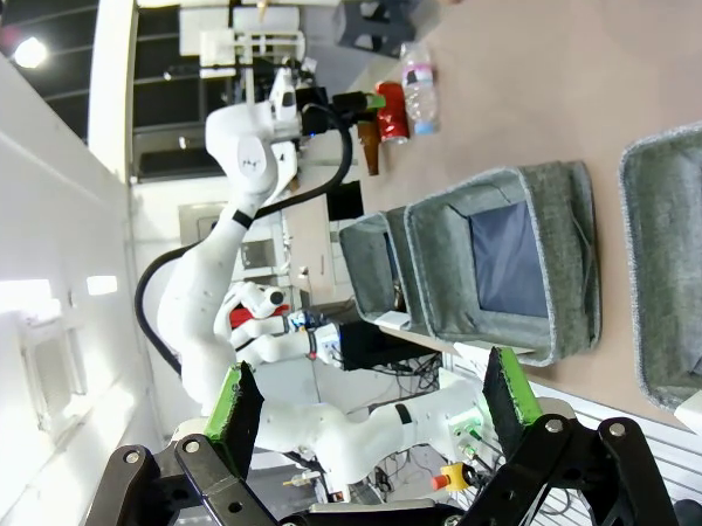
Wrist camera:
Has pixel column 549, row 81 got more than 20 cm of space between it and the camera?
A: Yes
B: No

A

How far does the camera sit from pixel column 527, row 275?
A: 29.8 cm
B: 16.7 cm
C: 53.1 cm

C

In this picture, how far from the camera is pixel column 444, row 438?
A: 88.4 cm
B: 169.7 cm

A

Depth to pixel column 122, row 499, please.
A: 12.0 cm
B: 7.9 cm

B

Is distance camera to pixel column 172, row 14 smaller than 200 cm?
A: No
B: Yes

A

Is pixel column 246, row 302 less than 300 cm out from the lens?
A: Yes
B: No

A

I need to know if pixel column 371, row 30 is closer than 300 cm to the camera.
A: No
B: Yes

B

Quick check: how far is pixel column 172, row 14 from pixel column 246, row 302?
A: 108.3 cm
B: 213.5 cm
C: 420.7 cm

C

